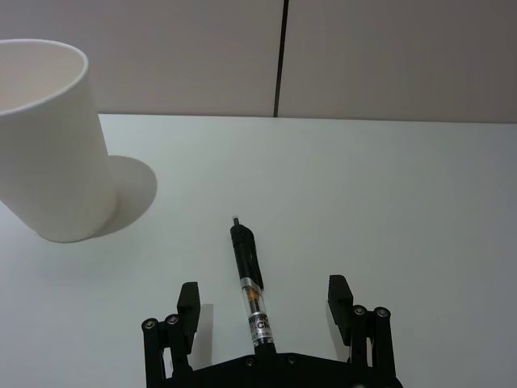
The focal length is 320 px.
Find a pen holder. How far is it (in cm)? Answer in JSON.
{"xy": [53, 145], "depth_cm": 16.9}
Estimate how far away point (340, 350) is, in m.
0.189
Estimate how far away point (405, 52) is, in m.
0.293
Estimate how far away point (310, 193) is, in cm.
27.0
